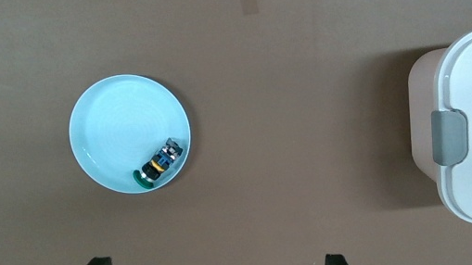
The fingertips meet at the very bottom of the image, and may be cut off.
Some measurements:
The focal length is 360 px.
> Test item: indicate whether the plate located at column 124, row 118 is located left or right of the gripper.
Hmm, left.
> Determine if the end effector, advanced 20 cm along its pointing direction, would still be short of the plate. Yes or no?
yes
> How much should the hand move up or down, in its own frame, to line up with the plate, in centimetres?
That's 4.0 cm up, gripper frame.
